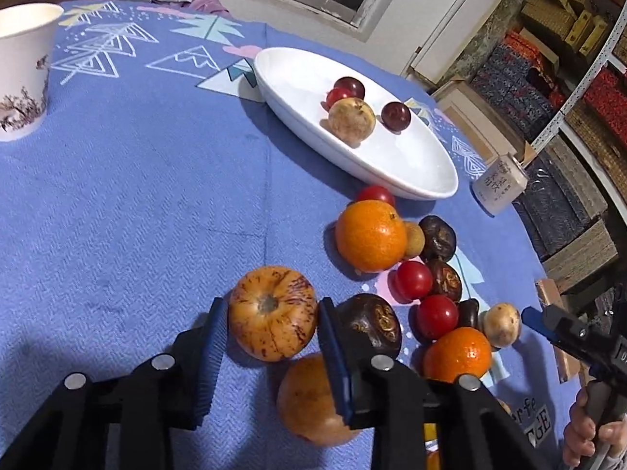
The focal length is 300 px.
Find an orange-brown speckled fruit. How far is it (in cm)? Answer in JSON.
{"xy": [274, 316], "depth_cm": 11.0}
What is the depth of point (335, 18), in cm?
112.1
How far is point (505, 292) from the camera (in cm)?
26.4
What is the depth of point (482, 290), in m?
0.243
